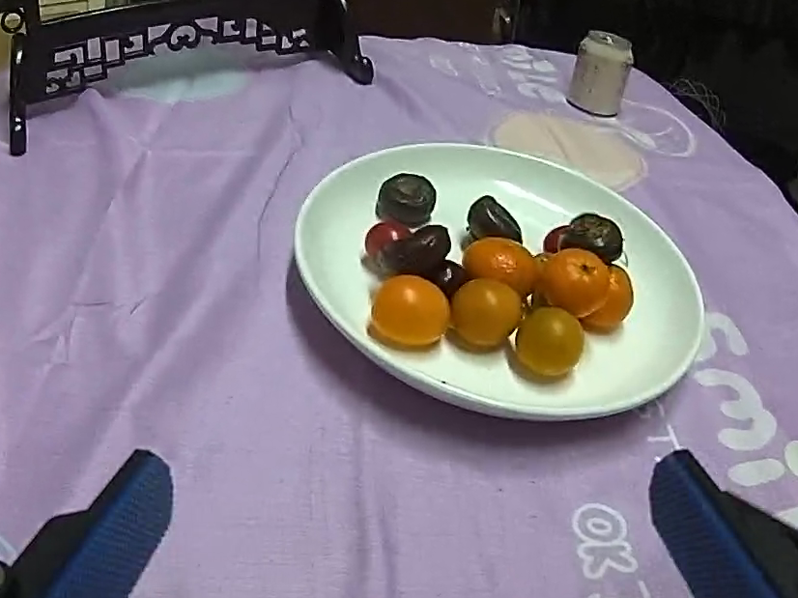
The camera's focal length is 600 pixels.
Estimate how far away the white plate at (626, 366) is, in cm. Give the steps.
Physical size ~ 24.8 cm
Edges: (298, 215), (697, 348)
Apparent size = sqrt((697 - 298)**2 + (348 - 215)**2) = 421 px
Depth = focal length * physical size / apparent size = 600 * 24.8 / 421 = 35.3 cm
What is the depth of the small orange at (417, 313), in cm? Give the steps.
Physical size ~ 4.0 cm
Edges: (374, 301), (448, 322)
Apparent size = sqrt((448 - 374)**2 + (322 - 301)**2) = 77 px
Depth = focal length * physical size / apparent size = 600 * 4.0 / 77 = 31.2 cm
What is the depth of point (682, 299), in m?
0.353
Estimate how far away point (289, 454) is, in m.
0.263
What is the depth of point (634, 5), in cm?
120.1
